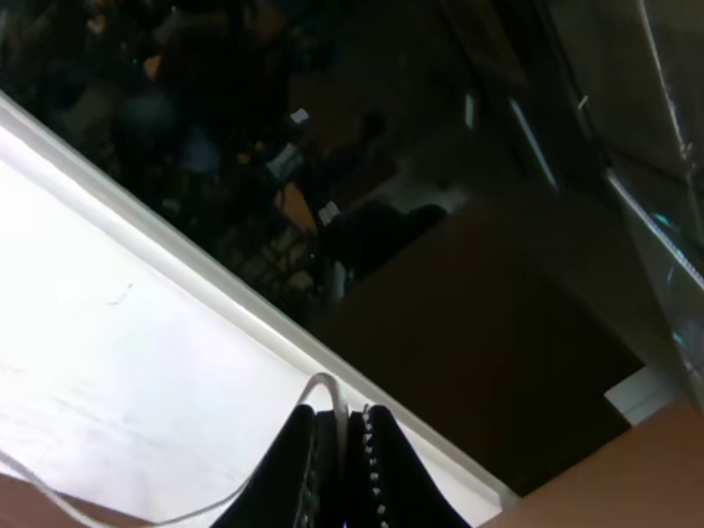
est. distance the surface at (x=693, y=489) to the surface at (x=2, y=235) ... 106.8 centimetres
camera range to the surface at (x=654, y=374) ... 95.9 centimetres
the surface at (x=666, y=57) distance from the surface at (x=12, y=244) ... 160.9 centimetres
